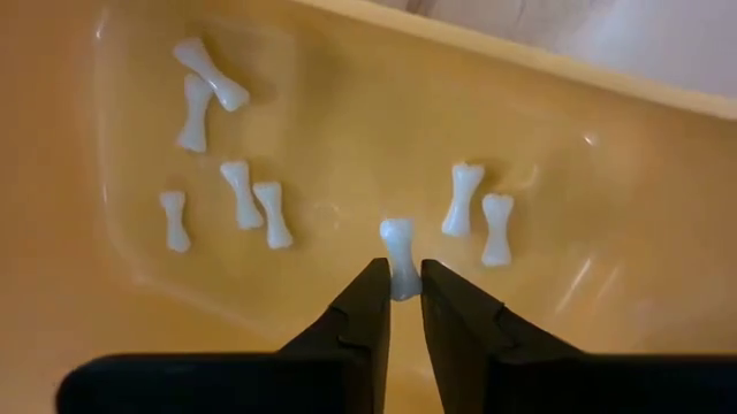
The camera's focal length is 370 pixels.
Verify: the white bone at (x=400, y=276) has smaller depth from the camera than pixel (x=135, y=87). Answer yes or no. Yes.
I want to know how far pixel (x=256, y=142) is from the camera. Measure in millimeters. 124
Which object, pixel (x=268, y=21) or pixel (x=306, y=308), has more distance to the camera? pixel (x=306, y=308)
